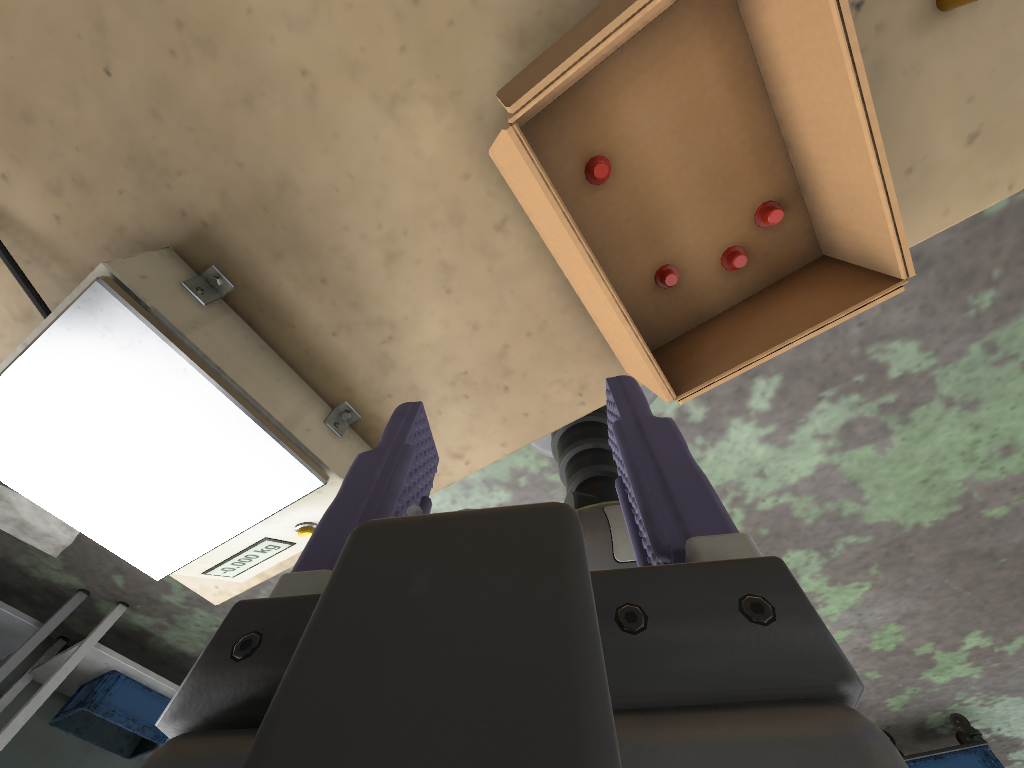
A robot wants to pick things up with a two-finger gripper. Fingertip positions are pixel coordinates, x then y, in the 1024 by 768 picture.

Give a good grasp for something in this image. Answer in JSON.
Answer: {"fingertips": [[652, 254], [679, 296]]}

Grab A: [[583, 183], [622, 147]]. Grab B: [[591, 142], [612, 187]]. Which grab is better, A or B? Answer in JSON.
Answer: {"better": "B", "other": "blocked"}

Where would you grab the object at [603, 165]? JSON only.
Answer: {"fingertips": [[588, 138], [612, 193]]}

